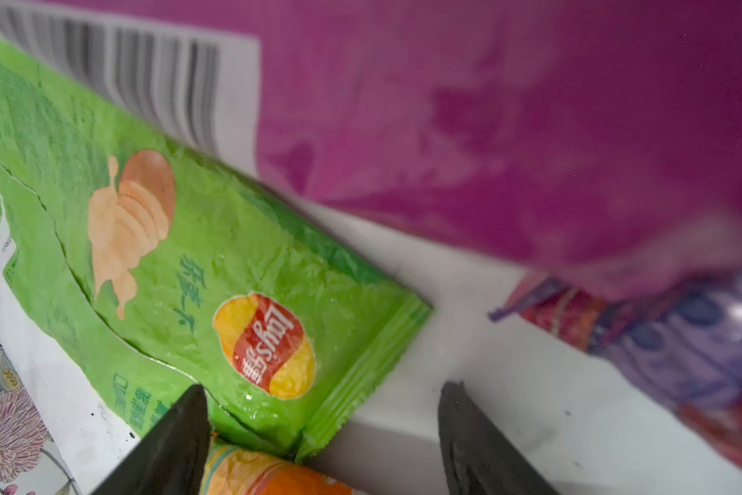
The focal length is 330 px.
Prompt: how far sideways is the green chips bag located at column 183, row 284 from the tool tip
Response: Left by 4.8 cm

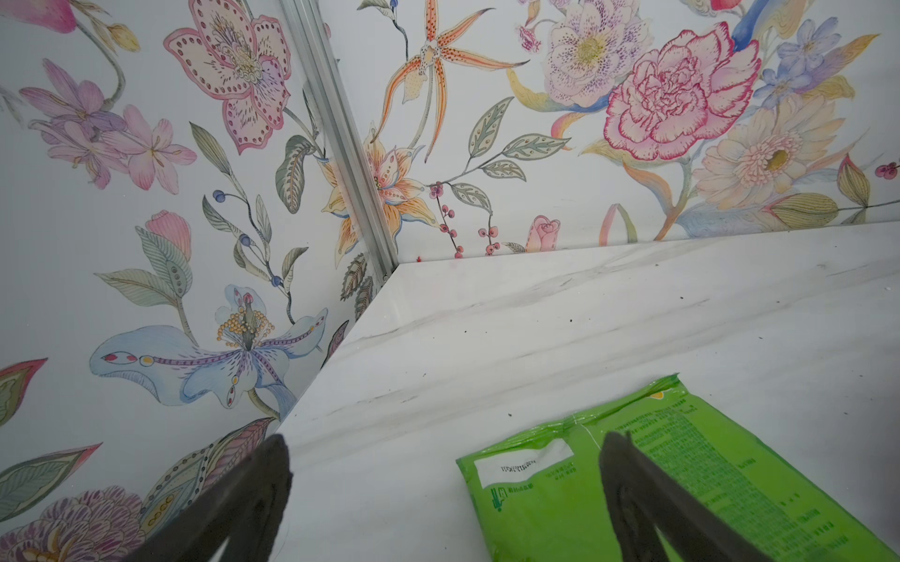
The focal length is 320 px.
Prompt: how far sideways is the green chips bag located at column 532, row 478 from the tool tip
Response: Right by 5.4 cm

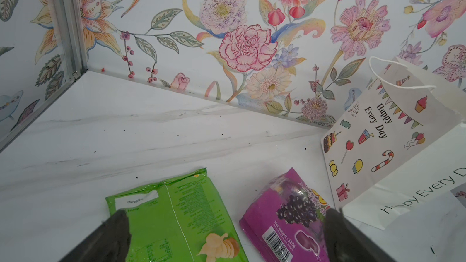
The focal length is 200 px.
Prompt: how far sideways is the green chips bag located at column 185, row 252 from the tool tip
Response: Left by 5.8 cm

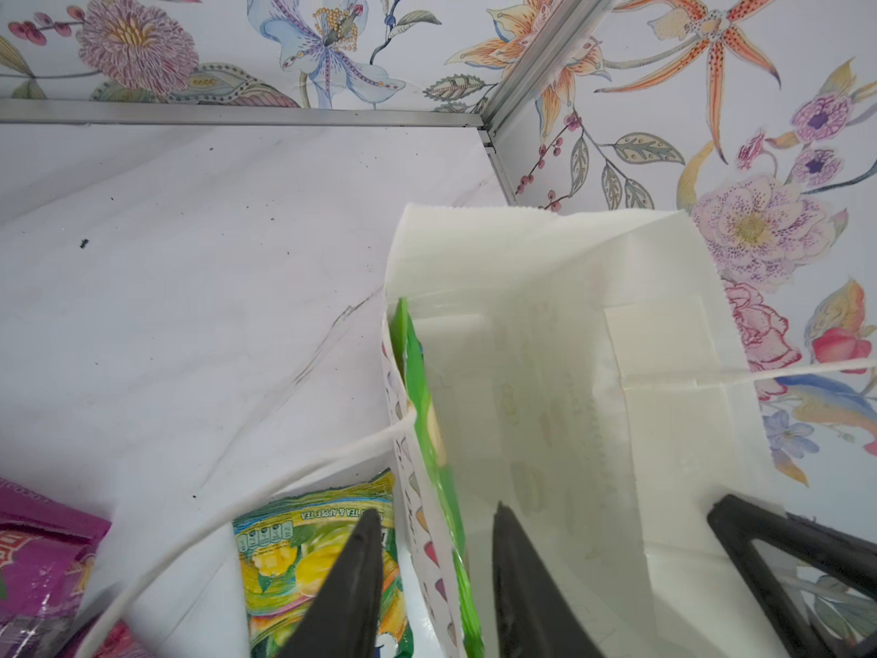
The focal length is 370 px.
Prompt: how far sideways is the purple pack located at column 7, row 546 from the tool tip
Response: Left by 23.8 cm

